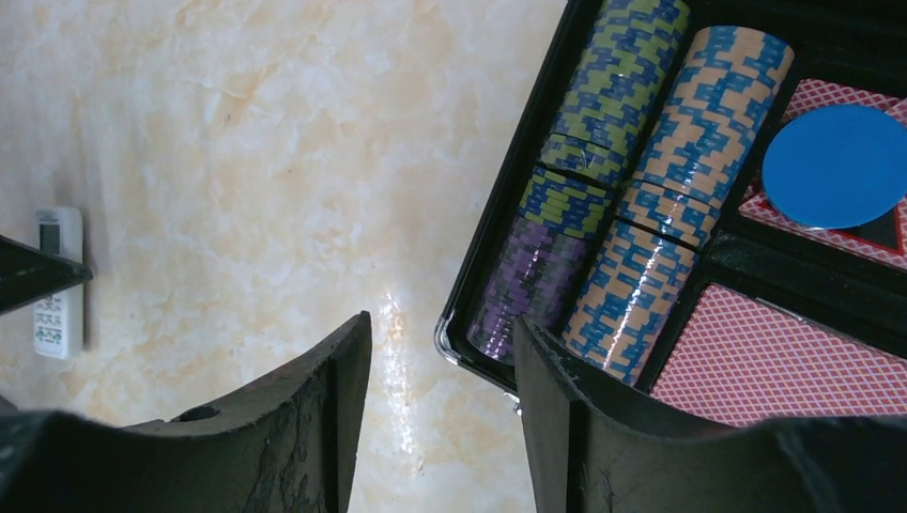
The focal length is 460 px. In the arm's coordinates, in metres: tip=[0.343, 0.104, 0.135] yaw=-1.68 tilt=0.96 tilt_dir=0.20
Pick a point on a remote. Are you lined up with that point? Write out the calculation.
Remote: at (58, 309)
Spot straight below the gripper: (530, 302)
Error right in the picture ≈ -0.404 m
Error up in the picture ≈ -0.018 m
Picture right, in the arm's axes = (cos(yaw), sin(yaw)) = (cos(-1.68), sin(-1.68)) = (-0.109, -0.994)
Picture up, in the arm's axes = (-sin(yaw), cos(yaw)) = (0.994, -0.109)
Move = error right * picture right + error up * picture up = -0.404 * (-0.109, -0.994) + (-0.018) * (0.994, -0.109) = (0.026, 0.404) m
Goal = tip + move = (0.343, 0.104) + (0.026, 0.404) = (0.369, 0.508) m
Distance to move = sqrt(0.026^2 + 0.404^2) = 0.405 m
Lined up (within 0.02 m)? 0.405 >= 0.02, so no
